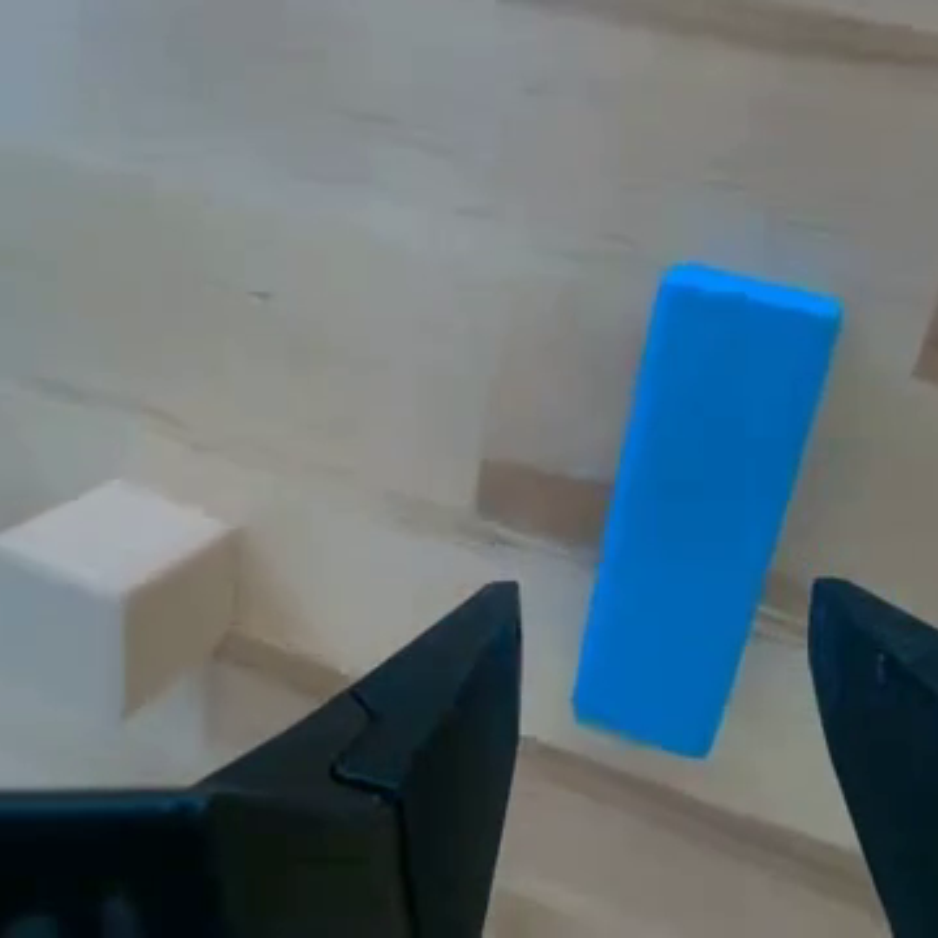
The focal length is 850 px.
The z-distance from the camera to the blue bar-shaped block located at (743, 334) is 11.3 cm.
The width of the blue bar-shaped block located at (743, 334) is 2.4 cm.
